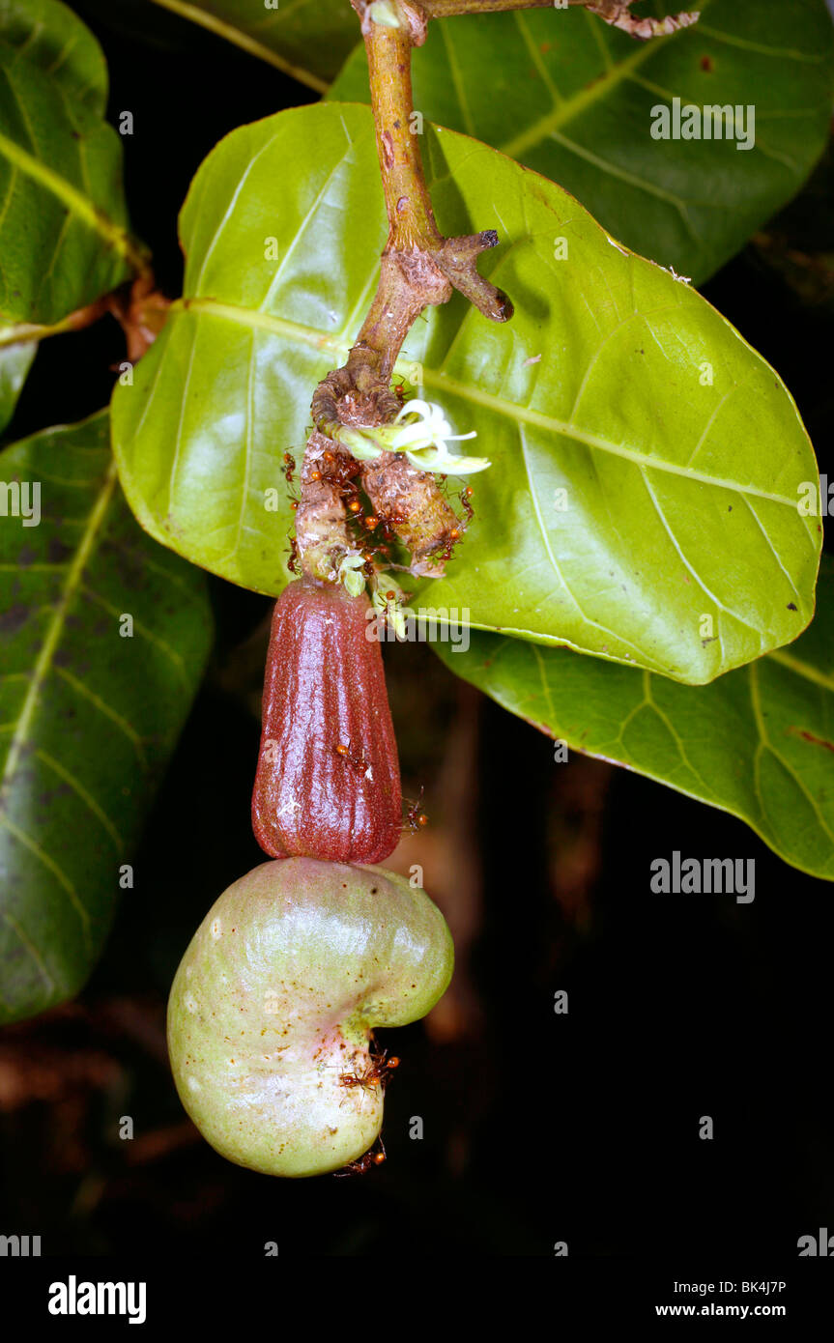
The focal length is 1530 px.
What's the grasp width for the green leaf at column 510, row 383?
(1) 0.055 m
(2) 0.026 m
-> (1) 0.055 m
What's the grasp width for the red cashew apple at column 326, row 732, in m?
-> 0.015 m
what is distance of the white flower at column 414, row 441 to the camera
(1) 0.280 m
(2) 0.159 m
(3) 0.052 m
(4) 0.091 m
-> (2) 0.159 m
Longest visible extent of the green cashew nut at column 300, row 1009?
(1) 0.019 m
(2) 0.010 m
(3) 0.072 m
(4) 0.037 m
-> (4) 0.037 m
